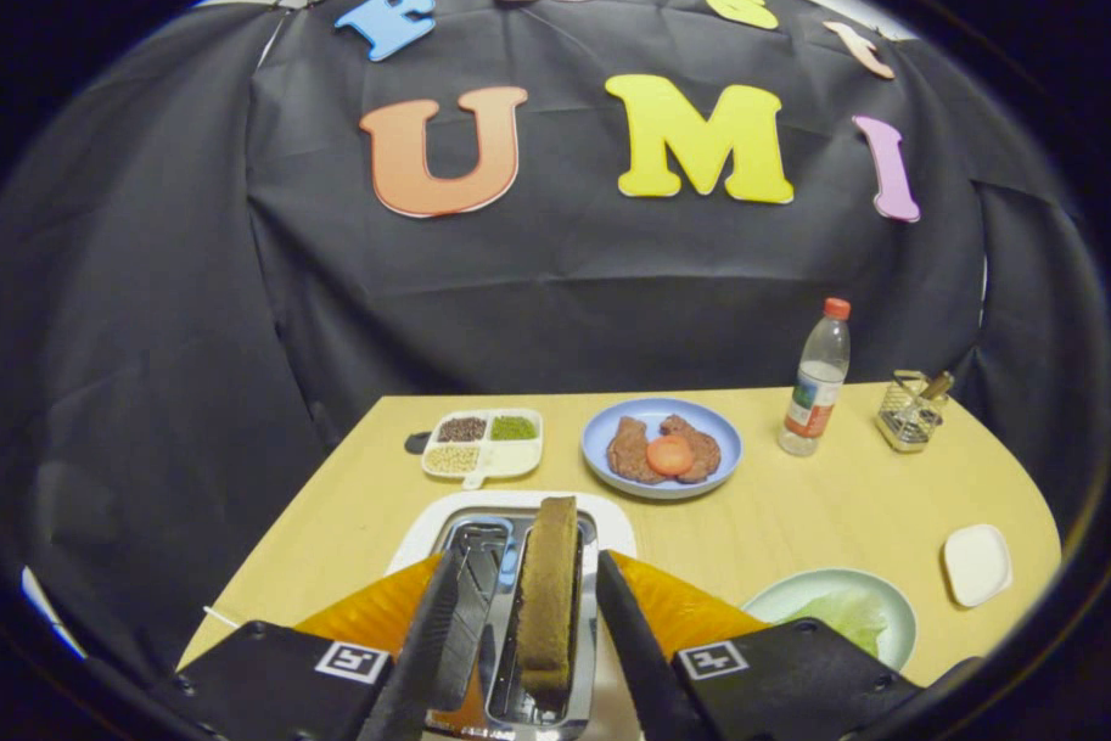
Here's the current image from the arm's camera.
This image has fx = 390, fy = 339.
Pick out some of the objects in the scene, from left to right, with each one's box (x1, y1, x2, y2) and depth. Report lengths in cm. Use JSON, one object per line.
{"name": "white divided tray", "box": [421, 408, 544, 490], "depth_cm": 50.6}
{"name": "blue plate", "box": [582, 398, 742, 500], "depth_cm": 54.0}
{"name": "yellow letter M", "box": [605, 74, 793, 203], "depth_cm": 49.9}
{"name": "brown meat patty", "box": [606, 416, 667, 484], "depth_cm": 48.2}
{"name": "tomato slice", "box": [646, 434, 694, 477], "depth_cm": 45.5}
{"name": "brown meat patty", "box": [660, 415, 722, 484], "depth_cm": 45.5}
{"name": "clear plastic bottle", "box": [779, 298, 851, 456], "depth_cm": 38.0}

